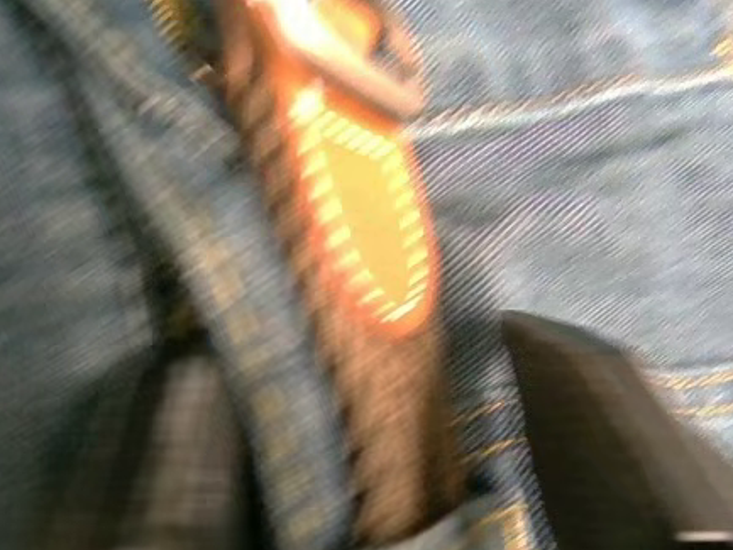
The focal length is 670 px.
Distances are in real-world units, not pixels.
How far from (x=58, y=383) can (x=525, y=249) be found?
7.4 cm

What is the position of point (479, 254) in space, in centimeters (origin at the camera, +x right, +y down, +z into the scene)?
(1.8, -0.3, 10.8)

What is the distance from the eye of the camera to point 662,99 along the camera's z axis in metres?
0.135

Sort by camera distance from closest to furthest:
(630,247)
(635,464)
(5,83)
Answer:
(635,464), (5,83), (630,247)

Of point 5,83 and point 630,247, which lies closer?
point 5,83

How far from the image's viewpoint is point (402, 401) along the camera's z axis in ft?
0.263

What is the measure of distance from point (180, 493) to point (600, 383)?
46 millimetres

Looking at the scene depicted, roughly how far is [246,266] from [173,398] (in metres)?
0.017

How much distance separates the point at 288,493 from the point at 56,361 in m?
0.033

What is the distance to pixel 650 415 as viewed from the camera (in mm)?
71

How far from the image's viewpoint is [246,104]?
7.9cm

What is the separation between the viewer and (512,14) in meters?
0.129

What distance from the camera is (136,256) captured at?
8.4 centimetres

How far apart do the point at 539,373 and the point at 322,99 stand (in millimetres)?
43

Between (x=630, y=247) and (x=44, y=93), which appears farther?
(x=630, y=247)

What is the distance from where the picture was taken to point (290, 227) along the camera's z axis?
77mm

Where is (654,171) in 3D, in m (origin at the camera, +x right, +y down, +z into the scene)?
(0.053, -0.019, 0.128)

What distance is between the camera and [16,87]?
87 millimetres

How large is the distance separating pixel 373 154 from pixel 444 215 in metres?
0.028

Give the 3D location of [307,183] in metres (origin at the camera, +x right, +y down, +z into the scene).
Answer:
(-0.007, -0.010, 0.078)

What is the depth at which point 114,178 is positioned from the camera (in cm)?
8.4

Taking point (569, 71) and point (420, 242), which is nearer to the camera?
point (420, 242)

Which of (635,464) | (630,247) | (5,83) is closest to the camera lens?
(635,464)
